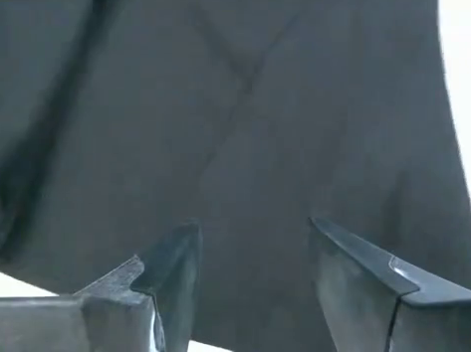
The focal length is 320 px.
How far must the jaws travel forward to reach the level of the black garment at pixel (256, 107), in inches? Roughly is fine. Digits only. 3
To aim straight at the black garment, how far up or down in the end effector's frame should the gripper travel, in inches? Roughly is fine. up: 1
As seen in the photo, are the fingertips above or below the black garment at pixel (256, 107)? below
